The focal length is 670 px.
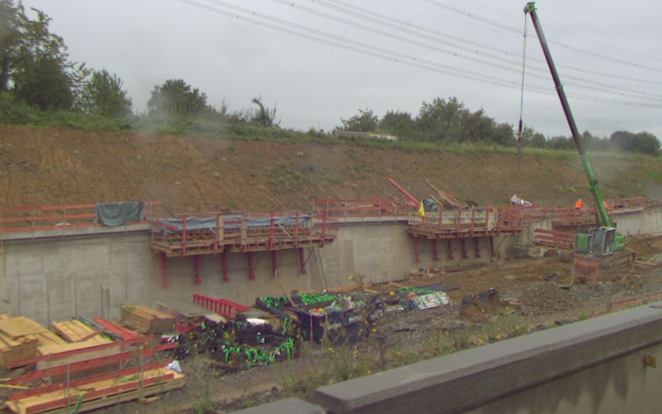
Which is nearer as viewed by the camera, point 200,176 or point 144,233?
point 144,233

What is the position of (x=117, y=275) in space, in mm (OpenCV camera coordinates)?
(-10771, 3310, 33781)

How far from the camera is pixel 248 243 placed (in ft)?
119

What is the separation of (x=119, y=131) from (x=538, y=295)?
93.1ft

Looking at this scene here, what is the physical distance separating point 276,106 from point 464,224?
22.2m

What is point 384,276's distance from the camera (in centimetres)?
4615

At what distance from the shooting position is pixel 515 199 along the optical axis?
63.1 m

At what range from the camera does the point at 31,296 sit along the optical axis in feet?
102

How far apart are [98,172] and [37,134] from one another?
15.3 ft

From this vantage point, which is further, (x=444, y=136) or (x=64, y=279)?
(x=444, y=136)

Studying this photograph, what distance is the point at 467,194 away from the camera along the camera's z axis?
59.6 metres

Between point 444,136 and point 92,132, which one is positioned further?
point 444,136

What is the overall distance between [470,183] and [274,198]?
2432 cm

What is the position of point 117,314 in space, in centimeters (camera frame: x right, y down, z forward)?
(-1068, 518, 3359)

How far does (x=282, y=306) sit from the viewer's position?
32021 millimetres

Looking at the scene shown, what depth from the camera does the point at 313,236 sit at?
1560 inches

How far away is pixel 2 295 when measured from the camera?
99.1ft

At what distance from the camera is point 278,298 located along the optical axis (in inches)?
1301

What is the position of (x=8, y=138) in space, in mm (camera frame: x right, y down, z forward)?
(-19209, -3926, 39249)

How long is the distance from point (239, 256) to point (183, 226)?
5.85 metres

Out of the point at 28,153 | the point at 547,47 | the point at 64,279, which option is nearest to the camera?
the point at 64,279

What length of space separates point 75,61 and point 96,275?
30741mm

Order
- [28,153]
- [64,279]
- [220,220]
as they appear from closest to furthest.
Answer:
[64,279], [220,220], [28,153]
